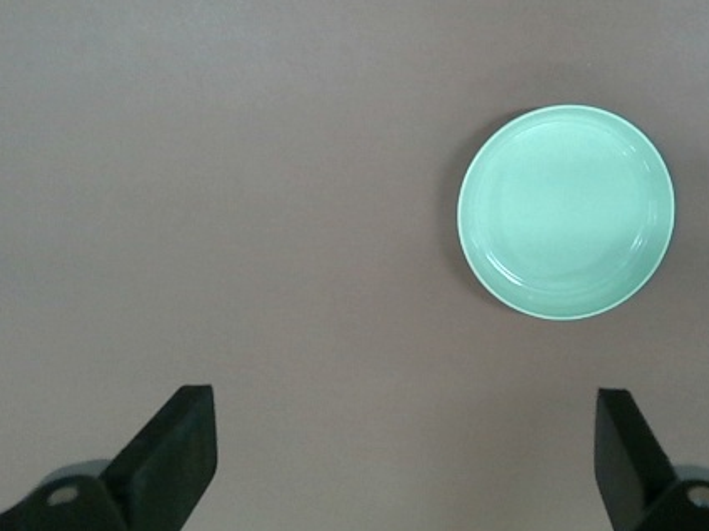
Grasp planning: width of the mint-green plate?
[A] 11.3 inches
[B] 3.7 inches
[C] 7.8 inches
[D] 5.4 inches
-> [C]
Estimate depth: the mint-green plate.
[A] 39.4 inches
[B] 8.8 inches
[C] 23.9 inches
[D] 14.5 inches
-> [C]
